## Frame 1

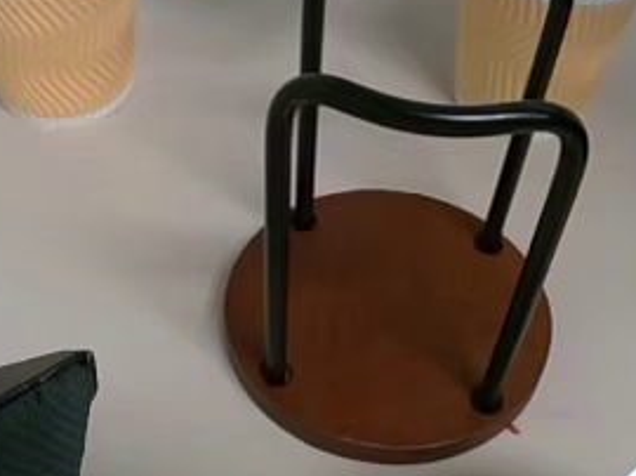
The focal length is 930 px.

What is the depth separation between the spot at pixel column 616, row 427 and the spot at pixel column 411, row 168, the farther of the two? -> Approximately 2.9 inches.
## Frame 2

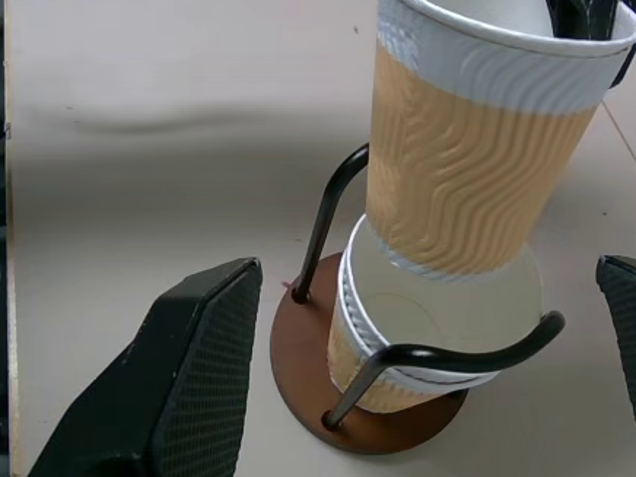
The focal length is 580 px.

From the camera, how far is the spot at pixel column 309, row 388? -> That's 11.2 inches.
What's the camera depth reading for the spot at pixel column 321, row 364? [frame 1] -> The depth is 11.1 inches.
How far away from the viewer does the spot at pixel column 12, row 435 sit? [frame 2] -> The spot at pixel column 12, row 435 sits about 10.4 inches away.
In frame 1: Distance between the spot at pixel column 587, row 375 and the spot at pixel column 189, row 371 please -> Best guess: 4.9 inches.
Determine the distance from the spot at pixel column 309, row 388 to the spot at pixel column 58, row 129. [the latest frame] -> roughly 8.0 inches
